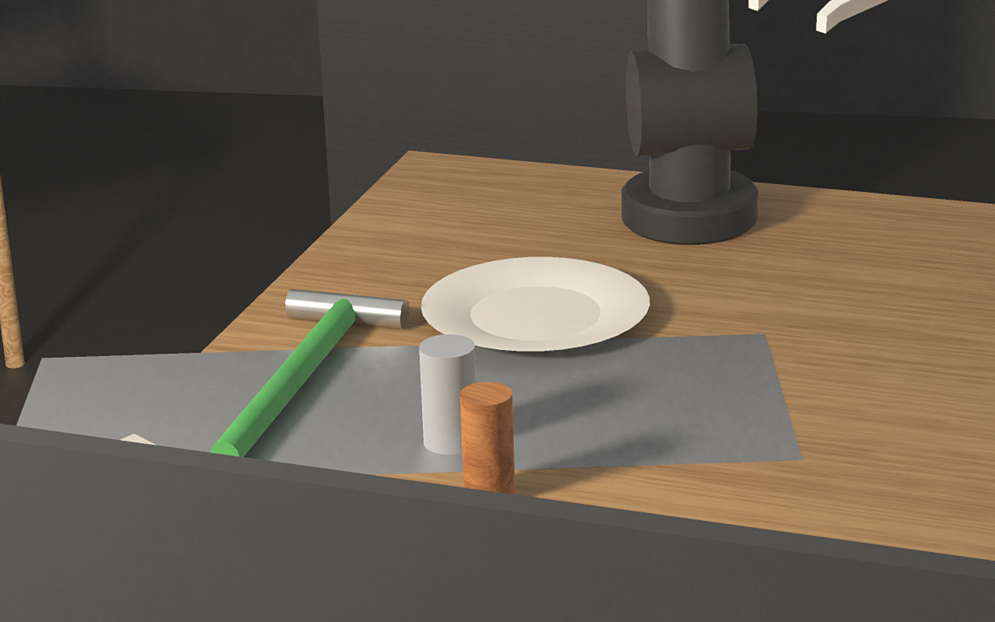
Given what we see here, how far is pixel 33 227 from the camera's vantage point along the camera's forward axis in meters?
3.98

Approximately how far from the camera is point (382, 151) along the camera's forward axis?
364.2cm

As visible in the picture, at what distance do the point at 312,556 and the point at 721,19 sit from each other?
0.95 meters

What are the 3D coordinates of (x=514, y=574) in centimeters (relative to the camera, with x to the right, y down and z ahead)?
(1.0, 15.6, 134.5)

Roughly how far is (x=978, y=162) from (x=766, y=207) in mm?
1955

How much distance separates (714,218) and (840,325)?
21.7 centimetres

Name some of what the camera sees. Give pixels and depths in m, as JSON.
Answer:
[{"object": "cylinder", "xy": [487, 437], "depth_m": 1.723}, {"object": "plate", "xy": [535, 303], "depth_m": 2.084}]

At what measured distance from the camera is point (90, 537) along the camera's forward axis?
1.44 m

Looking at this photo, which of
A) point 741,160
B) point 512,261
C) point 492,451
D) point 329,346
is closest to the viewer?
point 492,451

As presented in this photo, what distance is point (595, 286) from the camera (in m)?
2.10

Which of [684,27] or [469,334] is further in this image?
[684,27]

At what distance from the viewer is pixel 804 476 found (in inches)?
70.10

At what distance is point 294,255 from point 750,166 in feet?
2.90

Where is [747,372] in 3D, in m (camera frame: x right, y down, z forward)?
(0.215, 0.053, 1.949)

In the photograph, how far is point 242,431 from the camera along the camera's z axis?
182.6cm

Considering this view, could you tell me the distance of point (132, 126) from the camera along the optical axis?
4451 millimetres

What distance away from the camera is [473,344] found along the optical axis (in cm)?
181.5

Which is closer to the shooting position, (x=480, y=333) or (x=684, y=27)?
(x=480, y=333)
